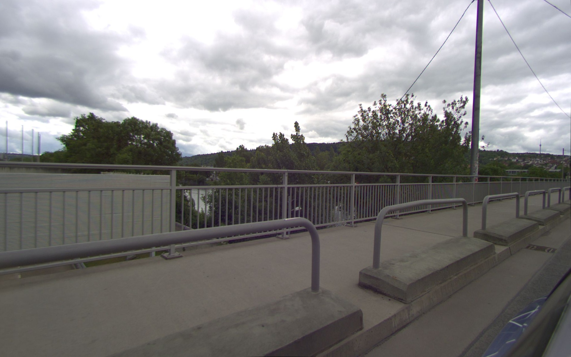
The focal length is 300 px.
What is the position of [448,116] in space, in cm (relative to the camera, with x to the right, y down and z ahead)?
(817, -275, 1450)

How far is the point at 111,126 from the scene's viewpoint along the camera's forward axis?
40785 millimetres

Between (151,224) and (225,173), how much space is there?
65.1 feet

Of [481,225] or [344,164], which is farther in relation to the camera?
[344,164]

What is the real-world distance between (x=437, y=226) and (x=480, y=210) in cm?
522

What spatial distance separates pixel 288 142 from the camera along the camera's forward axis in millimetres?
25315

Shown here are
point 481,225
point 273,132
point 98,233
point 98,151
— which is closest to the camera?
point 481,225

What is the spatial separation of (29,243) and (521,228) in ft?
66.4

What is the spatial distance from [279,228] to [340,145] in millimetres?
8217

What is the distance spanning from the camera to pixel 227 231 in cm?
3224

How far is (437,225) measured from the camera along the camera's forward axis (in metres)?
7.50

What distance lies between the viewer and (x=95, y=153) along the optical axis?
1578 inches

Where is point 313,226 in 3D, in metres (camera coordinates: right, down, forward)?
(2.31, 3.58, 21.42)

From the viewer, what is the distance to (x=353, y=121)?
656 inches

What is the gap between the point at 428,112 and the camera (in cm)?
1711

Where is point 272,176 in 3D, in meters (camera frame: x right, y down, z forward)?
(-0.77, 0.15, 25.98)

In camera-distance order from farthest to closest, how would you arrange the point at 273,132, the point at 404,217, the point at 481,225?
1. the point at 273,132
2. the point at 404,217
3. the point at 481,225

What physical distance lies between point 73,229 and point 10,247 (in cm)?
262

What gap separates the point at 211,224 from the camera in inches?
1383

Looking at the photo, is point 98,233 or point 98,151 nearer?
point 98,233

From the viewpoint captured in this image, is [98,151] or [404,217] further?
[98,151]

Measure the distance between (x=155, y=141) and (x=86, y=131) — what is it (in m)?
14.1

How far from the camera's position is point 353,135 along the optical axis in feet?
64.0
